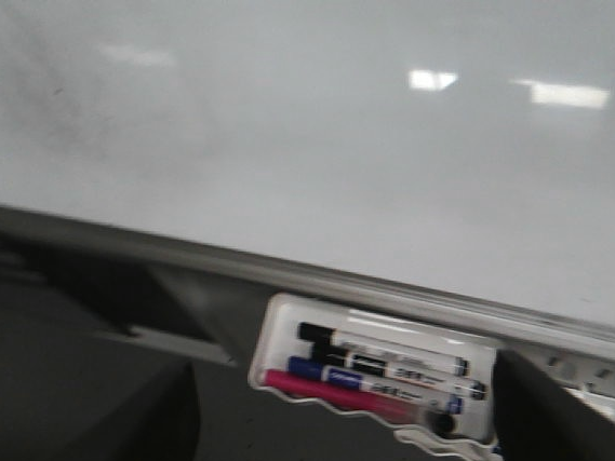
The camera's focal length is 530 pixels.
[INFO] end effector lateral offset to the marker at (455, 366): Right: 9.1 centimeters.
[INFO] fingertip advance needed to reach the marker at (455, 366): 26.4 centimeters.
